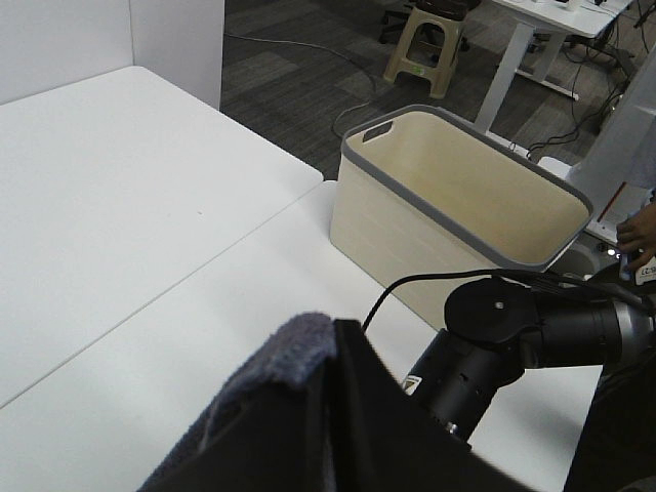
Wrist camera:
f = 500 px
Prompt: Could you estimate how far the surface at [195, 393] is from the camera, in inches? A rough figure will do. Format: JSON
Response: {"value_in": 26}

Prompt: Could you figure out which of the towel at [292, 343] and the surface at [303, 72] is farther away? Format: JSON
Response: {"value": "surface at [303, 72]"}

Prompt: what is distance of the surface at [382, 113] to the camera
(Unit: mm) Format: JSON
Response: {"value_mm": 2864}

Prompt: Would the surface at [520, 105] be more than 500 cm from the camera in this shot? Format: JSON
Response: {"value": false}

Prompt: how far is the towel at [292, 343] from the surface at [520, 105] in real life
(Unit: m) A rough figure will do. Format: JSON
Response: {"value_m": 3.49}

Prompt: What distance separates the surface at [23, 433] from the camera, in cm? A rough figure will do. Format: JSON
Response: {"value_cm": 59}

